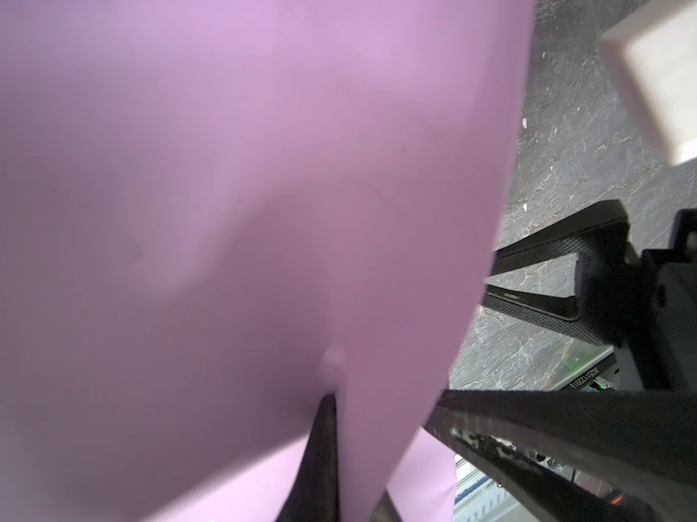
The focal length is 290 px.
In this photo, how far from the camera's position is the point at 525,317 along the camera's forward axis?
0.16 m

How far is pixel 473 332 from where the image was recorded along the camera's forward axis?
0.24 meters

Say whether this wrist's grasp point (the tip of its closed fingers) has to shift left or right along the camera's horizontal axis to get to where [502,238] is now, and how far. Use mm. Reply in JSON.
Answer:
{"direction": "right", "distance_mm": 116}

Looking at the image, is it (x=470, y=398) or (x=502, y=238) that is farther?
(x=502, y=238)

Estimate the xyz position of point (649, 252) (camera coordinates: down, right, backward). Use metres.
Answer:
(-0.003, 0.129, -0.129)

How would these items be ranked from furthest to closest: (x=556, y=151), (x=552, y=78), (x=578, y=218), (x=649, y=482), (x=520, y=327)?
(x=520, y=327) → (x=556, y=151) → (x=552, y=78) → (x=578, y=218) → (x=649, y=482)

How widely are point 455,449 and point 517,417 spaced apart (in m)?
0.03

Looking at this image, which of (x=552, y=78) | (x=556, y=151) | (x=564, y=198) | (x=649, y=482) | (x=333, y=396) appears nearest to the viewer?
(x=649, y=482)

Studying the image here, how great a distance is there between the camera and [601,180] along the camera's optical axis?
9.79 inches

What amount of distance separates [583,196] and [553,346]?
0.14 m

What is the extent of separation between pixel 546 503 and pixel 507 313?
0.274 feet

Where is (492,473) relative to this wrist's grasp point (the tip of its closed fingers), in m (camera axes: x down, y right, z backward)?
(0.019, 0.051, -0.005)

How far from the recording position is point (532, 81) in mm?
183

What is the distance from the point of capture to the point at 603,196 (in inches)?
10.15

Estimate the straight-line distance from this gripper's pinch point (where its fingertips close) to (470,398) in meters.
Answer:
0.04

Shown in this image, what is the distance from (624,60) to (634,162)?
0.874 ft

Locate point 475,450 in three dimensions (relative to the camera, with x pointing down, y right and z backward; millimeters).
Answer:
(59, 42, -101)

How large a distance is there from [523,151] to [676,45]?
13.9cm

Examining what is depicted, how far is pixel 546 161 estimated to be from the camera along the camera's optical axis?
212 millimetres

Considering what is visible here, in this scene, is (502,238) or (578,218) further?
(502,238)

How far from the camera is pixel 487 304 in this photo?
0.16 m

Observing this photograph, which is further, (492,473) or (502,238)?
(502,238)

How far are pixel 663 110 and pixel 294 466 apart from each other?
178 mm

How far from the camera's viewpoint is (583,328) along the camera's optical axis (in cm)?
15.0

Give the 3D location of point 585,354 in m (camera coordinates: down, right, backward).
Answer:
(0.097, 0.264, -0.340)

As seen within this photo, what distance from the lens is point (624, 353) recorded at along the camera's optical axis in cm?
14.1

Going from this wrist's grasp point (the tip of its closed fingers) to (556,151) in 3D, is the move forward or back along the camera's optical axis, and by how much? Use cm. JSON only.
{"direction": "forward", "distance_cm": 11.6}
